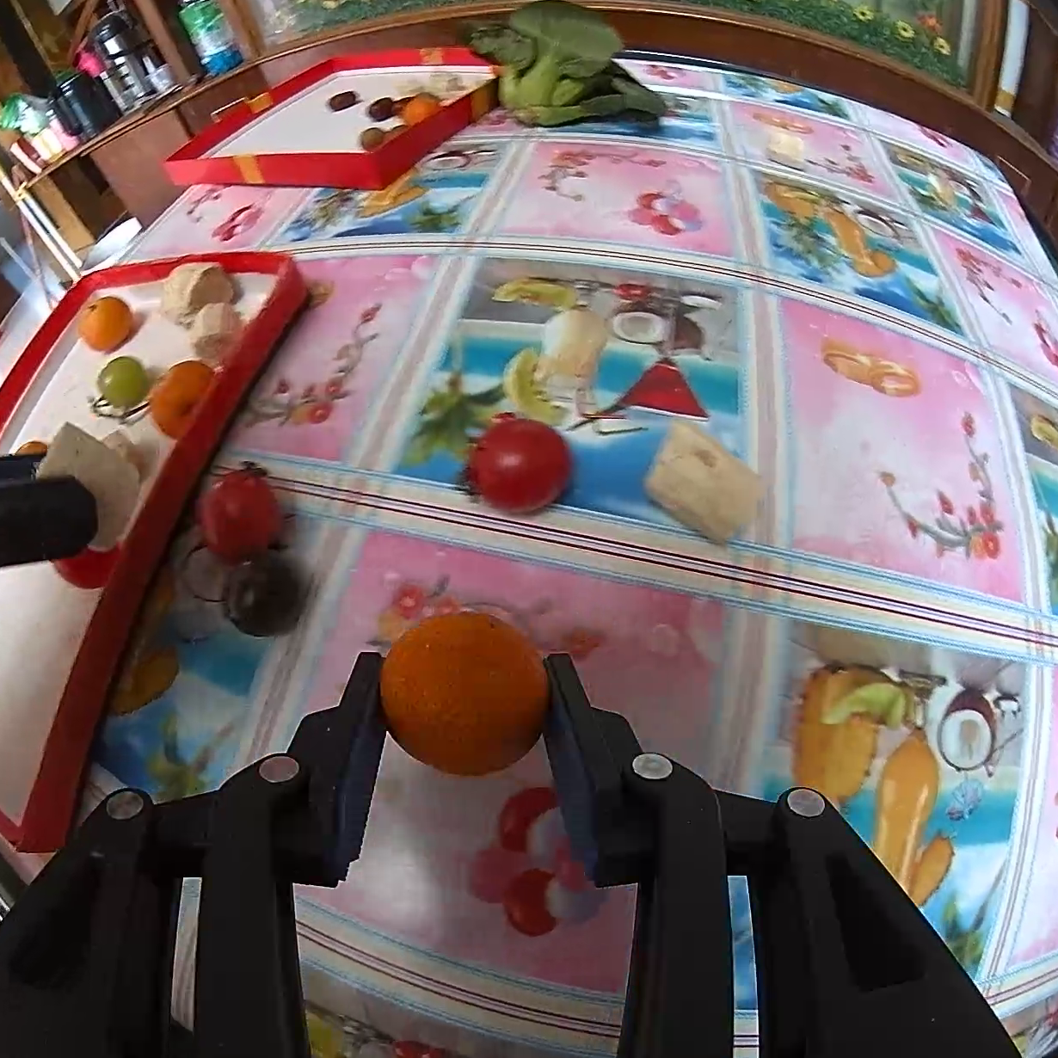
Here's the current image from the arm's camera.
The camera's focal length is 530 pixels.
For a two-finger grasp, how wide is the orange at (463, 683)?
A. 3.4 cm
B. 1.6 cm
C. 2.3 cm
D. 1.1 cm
A. 3.4 cm
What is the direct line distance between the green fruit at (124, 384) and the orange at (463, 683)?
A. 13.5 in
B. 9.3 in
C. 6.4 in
B. 9.3 in
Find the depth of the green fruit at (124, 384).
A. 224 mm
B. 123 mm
A. 224 mm
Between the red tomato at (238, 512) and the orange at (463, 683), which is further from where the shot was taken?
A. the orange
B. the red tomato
B. the red tomato
